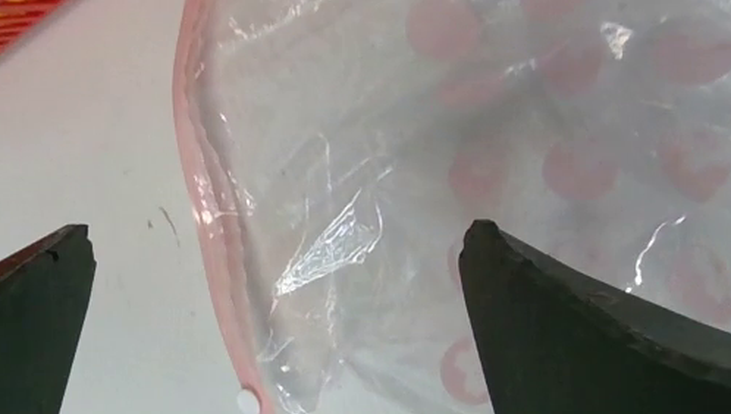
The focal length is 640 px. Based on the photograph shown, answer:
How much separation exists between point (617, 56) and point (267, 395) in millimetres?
253

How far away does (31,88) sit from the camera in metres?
0.404

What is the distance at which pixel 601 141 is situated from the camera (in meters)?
0.267

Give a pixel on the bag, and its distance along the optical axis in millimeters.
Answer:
[598,94], 263 millimeters

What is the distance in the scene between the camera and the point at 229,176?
34.7 cm

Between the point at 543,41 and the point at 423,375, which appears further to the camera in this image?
the point at 423,375

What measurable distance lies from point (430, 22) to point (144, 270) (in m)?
0.236

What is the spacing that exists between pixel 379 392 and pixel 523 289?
0.763ft

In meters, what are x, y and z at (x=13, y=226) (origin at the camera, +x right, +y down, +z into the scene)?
(-0.264, 0.015, 0.442)

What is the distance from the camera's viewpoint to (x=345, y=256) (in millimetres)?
326

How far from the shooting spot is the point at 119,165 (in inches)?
15.04

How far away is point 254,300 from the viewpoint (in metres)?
0.357

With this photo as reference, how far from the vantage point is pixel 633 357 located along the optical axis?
83 mm

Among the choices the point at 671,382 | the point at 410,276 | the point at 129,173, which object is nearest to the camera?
the point at 671,382

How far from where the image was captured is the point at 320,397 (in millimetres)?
351

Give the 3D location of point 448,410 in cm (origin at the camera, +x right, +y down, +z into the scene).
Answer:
(3.7, 9.7, 32.0)

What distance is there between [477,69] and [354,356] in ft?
0.519

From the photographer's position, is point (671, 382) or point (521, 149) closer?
point (671, 382)
